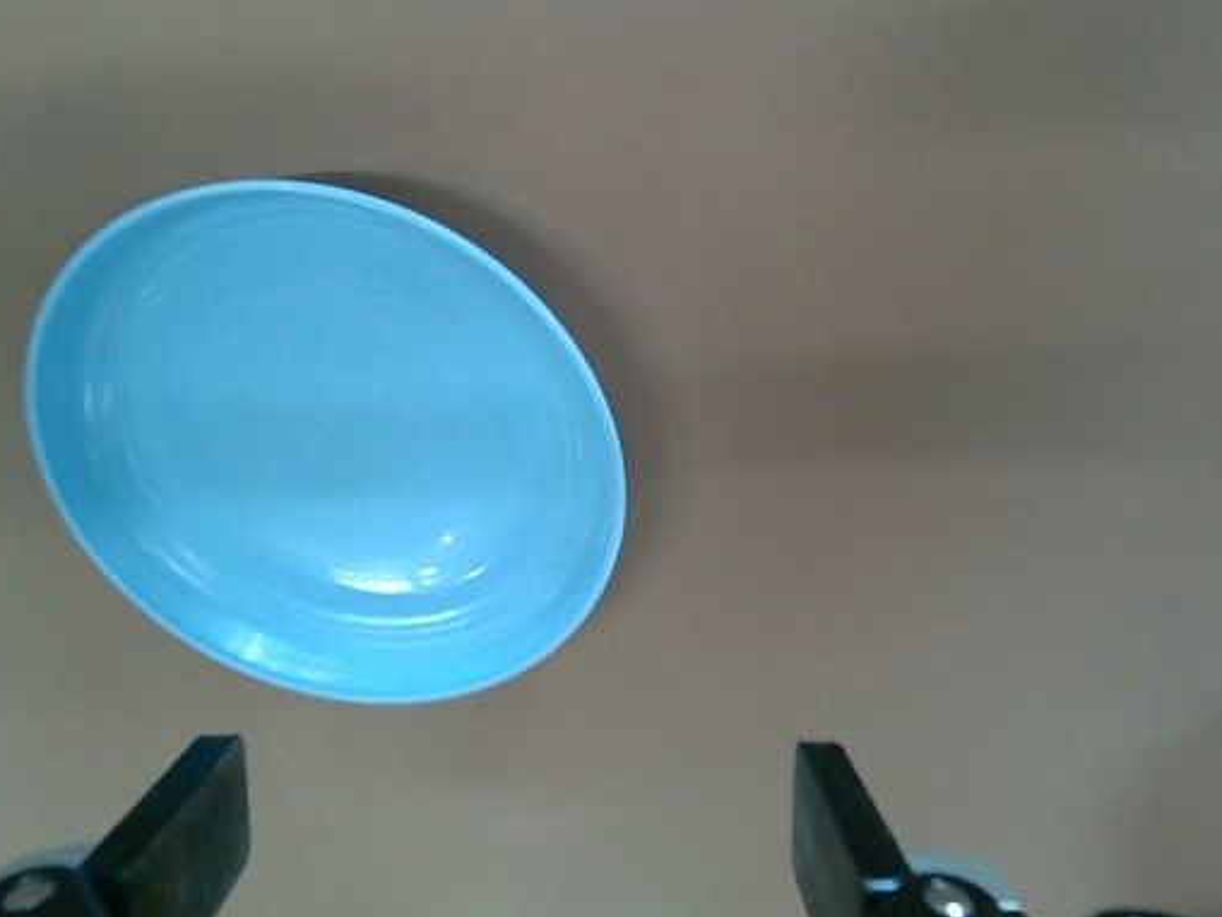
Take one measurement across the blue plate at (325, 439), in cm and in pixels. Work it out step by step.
Actual span ≈ 19.9 cm
Edges: (47, 301), (607, 581)
Apparent span = sqrt((607 - 47)^2 + (581 - 301)^2) = 626 px
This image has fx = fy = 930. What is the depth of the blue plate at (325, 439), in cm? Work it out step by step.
Depth = focal length * actual span / apparent span = 930 * 19.9 / 626 = 29.6 cm
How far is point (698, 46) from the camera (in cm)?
25.1
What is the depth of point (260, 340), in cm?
30.5
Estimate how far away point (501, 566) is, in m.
0.337
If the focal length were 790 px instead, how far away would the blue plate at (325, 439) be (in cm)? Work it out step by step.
Depth = focal length * actual span / apparent span = 790 * 19.9 / 626 = 25.1 cm
